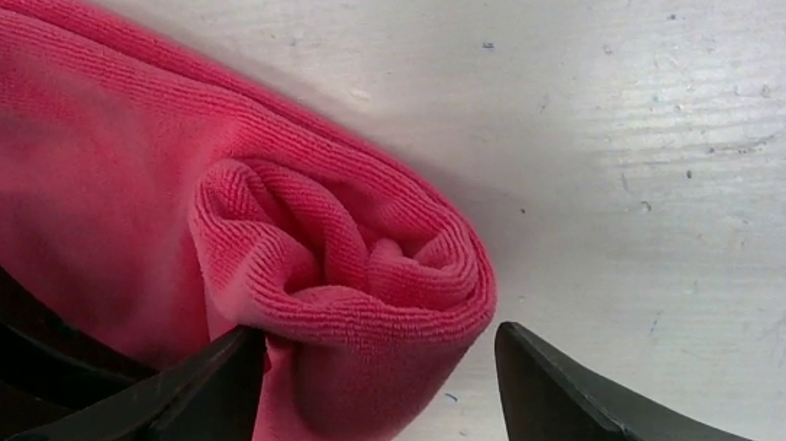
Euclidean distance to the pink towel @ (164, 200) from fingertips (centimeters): 8.5
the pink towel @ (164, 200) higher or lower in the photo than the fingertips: higher
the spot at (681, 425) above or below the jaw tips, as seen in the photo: below
